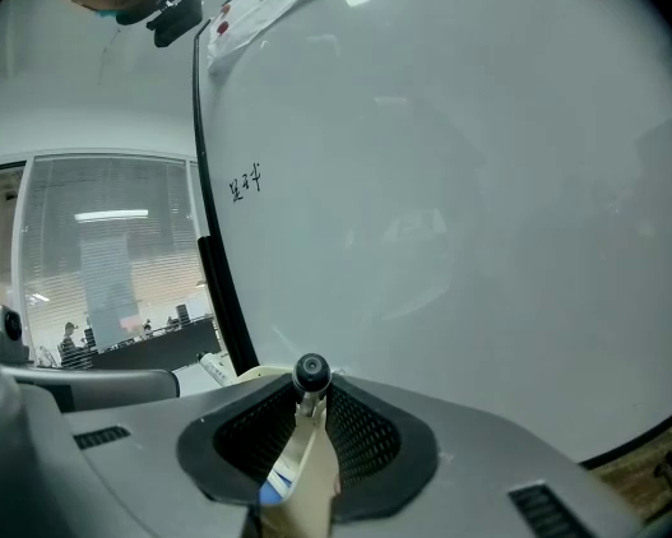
I want to know how far pixel column 262, row 310 is from the camera. In inches, please.
7.1 inches
I want to know how far pixel column 171, row 344 is from the camera. In inches, please.
35.5 inches
I want to know how far pixel column 241, row 119 is from the camera. In inches, please.
6.6 inches
I want to know how far pixel column 161, row 230 is from the camera. In inches, please.
41.0 inches
I want to know how far pixel column 248, row 258 is from the camera. In inches, please.
7.1 inches
I want to know how far pixel column 168, row 361 is from the camera. In inches, please.
33.6 inches
Say how far pixel column 161, row 230 is from pixel column 333, row 143. In inches, please.
60.7 inches
